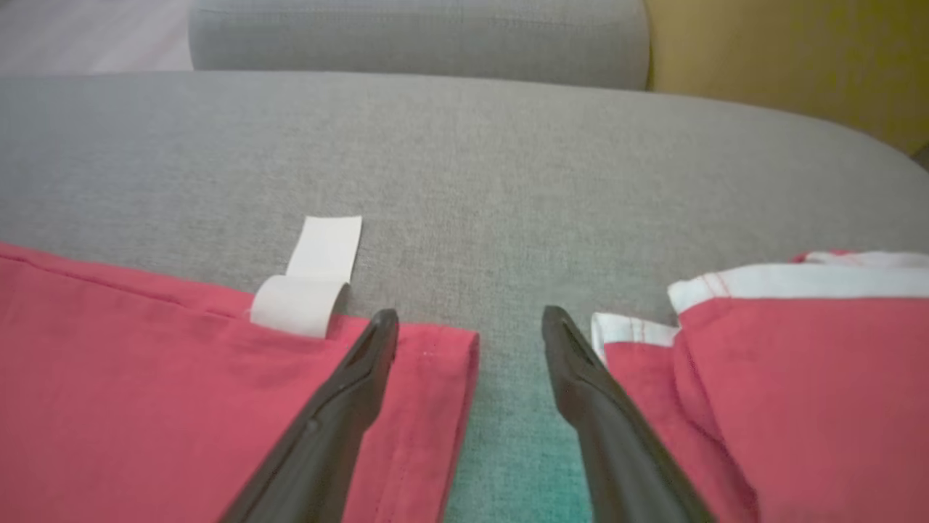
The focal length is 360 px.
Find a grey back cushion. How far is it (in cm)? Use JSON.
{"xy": [572, 42], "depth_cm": 38.0}
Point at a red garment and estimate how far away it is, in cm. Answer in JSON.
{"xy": [156, 391], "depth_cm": 11.6}
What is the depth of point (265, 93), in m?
0.223
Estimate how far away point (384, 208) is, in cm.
16.5
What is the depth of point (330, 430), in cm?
6.8
